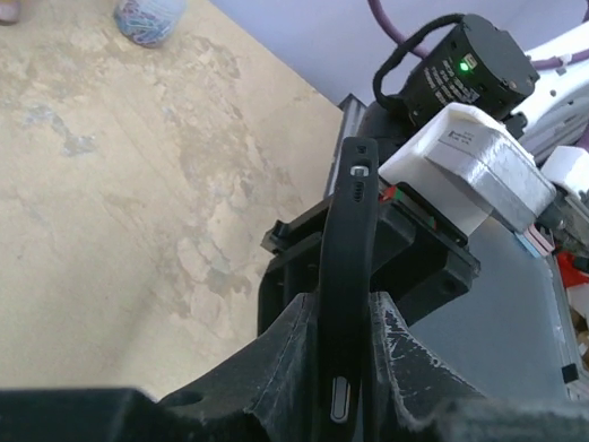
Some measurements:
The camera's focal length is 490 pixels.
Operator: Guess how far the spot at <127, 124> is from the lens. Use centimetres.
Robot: 49.4 centimetres
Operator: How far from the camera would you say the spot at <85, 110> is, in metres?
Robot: 0.473 metres
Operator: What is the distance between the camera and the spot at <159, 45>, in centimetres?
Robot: 58.3 centimetres
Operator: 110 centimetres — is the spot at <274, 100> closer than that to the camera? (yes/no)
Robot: yes
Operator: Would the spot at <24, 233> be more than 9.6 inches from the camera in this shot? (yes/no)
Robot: yes
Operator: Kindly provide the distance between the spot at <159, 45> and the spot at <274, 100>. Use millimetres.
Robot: 157 millimetres
